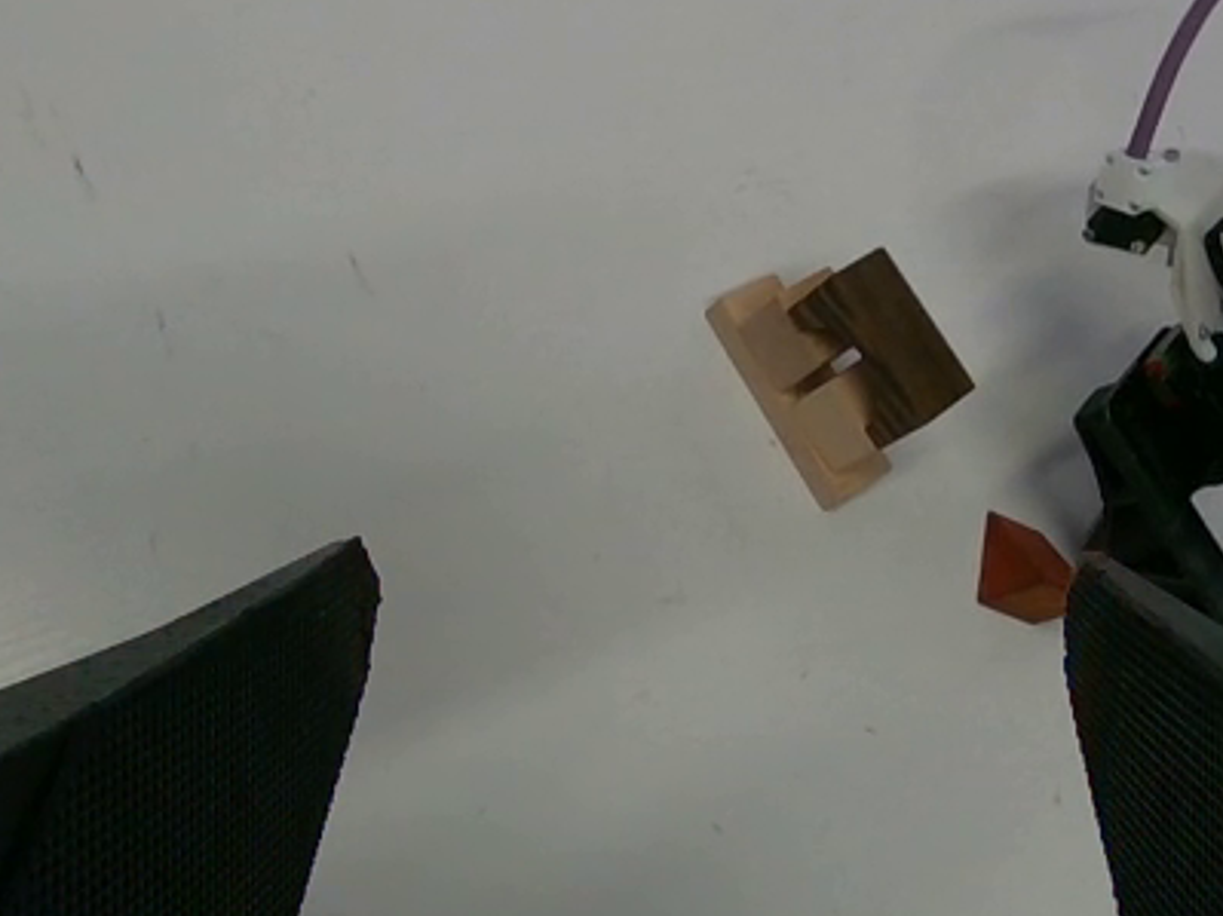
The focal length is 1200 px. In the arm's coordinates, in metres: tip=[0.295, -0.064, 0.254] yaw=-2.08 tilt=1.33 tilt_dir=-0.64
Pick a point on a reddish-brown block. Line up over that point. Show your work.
Reddish-brown block: pixel (1025, 574)
Spot straight below the gripper: (358, 789)
Error right in the picture ~ 0.250 m
Error up in the picture ~ 0.102 m
Picture right, in the arm's axes = (cos(yaw), sin(yaw)) = (cos(-2.08), sin(-2.08)) = (-0.487, -0.873)
Picture up, in the arm's axes = (-sin(yaw), cos(yaw)) = (0.873, -0.487)
Move = error right * picture right + error up * picture up = 0.250 * (-0.487, -0.873) + 0.102 * (0.873, -0.487) = (-0.033, -0.268) m
Target = tip + move = (0.295, -0.064) + (-0.033, -0.268) = (0.262, -0.332) m
Length of the move = sqrt((-0.033)**2 + (-0.268)**2) = 0.270 m
Lined up before moving (within 0.02 m)? 0.270 >= 0.02, so no
